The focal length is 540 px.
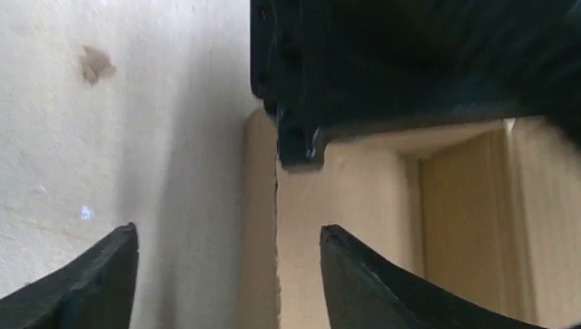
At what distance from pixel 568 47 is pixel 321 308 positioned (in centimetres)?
16.9

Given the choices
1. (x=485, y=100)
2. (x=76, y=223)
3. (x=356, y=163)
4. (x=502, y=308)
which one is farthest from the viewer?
(x=356, y=163)

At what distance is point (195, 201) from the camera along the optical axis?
22.2 cm

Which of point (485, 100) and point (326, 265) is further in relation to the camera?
point (326, 265)

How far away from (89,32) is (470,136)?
173 mm

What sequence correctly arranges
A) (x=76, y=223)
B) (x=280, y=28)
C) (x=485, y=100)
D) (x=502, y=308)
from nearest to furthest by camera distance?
(x=485, y=100), (x=280, y=28), (x=76, y=223), (x=502, y=308)

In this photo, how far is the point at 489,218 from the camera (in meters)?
0.24

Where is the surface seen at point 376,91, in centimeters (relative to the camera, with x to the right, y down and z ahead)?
(1.8, -1.6, 11.9)

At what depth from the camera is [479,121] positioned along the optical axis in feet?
0.38

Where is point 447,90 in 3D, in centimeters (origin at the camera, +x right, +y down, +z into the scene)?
(3.2, -1.6, 11.4)

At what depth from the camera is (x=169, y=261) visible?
218 mm

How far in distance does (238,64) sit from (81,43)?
66 millimetres

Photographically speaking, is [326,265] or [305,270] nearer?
[326,265]

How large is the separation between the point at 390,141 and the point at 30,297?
195 millimetres

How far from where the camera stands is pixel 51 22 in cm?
19.8

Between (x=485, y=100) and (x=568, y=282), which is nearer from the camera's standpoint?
(x=485, y=100)

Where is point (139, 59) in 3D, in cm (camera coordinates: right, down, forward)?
(-6.2, -4.3, 21.2)

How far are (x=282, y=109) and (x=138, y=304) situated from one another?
0.407 feet

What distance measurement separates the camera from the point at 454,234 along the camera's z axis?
25.5 cm

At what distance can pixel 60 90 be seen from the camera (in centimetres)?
20.0

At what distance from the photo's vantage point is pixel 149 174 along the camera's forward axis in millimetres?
214

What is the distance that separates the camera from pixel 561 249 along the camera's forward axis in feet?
0.74

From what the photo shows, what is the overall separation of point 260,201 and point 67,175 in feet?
0.26
